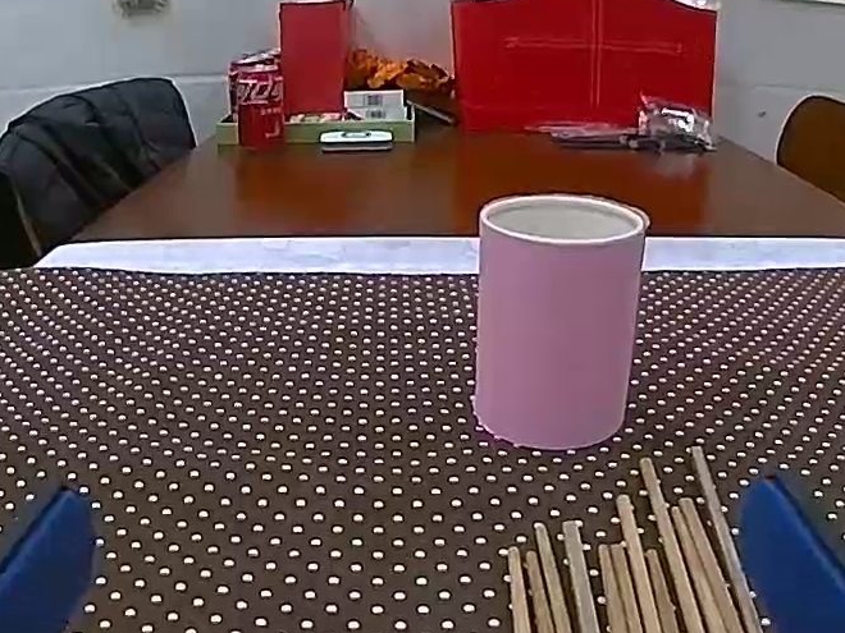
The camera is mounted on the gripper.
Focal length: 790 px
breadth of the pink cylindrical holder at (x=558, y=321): 78 mm
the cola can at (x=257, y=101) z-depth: 1055 mm
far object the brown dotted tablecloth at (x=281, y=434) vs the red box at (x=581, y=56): The red box
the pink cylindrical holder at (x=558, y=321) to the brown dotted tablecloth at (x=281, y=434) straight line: 152 mm
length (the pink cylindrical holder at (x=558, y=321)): 135 mm
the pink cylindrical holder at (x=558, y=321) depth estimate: 362 mm
